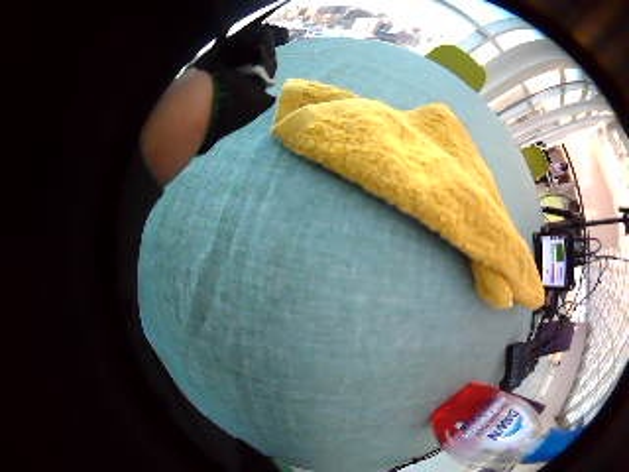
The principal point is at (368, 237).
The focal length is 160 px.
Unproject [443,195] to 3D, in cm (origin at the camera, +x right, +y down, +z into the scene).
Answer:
(4.6, -2.6, 9.1)

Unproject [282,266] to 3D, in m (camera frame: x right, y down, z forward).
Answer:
(-0.051, 0.017, 0.085)

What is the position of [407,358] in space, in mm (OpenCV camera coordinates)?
(29, 91, 97)

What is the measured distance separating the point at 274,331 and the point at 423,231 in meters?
0.123

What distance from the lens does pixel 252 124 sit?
92 millimetres

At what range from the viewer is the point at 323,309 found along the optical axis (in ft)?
0.286

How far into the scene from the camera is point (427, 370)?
0.099 meters

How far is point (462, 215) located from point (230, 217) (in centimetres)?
14.9

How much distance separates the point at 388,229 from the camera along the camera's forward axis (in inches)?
4.30

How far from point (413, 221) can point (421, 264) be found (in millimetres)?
33

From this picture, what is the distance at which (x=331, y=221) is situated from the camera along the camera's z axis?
9.9 centimetres

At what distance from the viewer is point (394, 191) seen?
9.5 cm

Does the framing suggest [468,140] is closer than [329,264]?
No

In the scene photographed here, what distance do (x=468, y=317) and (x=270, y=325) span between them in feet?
0.521

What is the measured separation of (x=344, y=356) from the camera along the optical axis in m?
0.085

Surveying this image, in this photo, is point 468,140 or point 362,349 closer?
point 362,349

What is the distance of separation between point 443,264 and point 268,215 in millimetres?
131

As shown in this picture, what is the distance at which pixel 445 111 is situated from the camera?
0.123 metres

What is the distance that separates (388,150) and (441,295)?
112mm

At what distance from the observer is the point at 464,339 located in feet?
0.371
